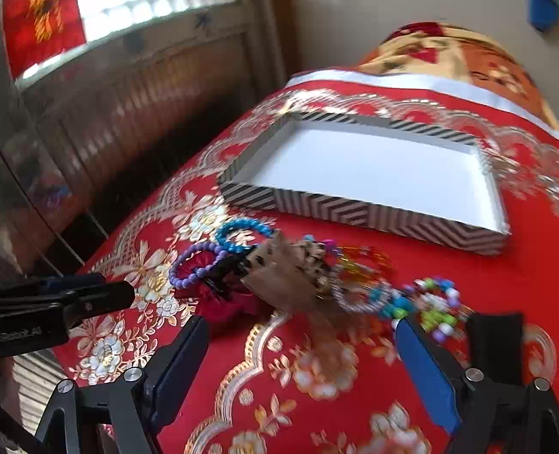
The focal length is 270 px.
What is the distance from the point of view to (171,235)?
12.76 inches

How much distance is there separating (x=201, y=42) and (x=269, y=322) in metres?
0.650

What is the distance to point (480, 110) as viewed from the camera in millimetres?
381

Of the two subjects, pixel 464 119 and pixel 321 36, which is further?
pixel 321 36

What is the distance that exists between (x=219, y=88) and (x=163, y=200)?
42.1 cm

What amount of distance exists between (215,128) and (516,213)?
693mm

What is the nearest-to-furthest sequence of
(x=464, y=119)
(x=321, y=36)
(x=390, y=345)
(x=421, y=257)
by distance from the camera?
(x=390, y=345)
(x=421, y=257)
(x=464, y=119)
(x=321, y=36)

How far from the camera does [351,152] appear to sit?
1.250 feet

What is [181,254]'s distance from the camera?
28.1 centimetres

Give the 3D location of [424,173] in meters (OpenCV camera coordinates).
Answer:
(0.197, -0.078, 0.321)

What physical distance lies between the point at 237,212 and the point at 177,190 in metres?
0.135

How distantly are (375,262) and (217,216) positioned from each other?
0.199 meters

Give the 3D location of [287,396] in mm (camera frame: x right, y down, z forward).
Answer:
(4, 124, 168)

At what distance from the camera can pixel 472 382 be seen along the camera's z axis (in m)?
0.055

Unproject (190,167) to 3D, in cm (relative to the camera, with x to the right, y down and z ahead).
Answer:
(-15.9, -10.7, 44.7)

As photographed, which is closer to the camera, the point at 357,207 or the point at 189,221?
the point at 357,207

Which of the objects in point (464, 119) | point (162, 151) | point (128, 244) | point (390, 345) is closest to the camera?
point (390, 345)

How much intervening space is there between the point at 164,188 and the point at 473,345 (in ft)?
1.508

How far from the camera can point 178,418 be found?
0.163 meters

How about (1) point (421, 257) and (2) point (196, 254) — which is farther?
(2) point (196, 254)

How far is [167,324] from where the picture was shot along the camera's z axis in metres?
0.231

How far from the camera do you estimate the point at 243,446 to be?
143 mm

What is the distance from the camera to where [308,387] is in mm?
170
